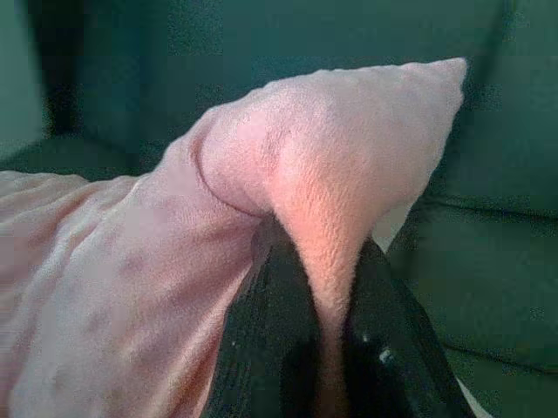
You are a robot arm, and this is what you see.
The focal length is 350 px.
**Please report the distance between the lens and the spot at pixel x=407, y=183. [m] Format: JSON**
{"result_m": 0.09}

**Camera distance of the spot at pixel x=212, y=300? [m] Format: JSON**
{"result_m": 0.10}

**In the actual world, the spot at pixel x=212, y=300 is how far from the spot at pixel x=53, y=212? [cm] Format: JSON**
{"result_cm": 9}

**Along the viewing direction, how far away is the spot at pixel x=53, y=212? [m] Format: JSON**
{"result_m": 0.14}

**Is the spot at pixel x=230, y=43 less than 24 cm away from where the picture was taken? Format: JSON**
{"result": false}

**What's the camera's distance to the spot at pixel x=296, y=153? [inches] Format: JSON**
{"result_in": 3}

